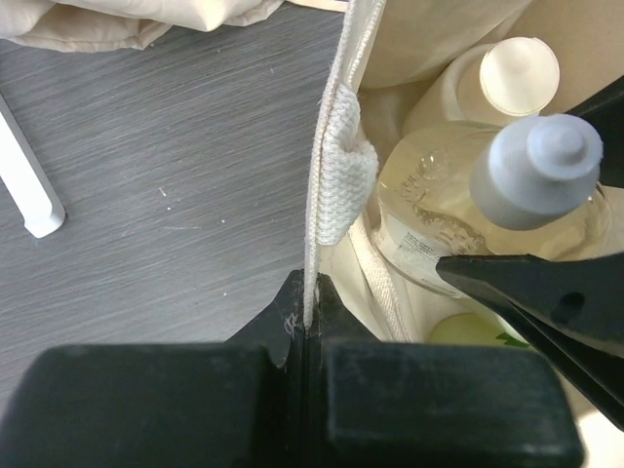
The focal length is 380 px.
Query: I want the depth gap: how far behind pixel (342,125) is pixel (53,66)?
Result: ~27.9 cm
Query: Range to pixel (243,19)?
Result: ~35.9 cm
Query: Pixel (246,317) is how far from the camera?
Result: ~38.5 cm
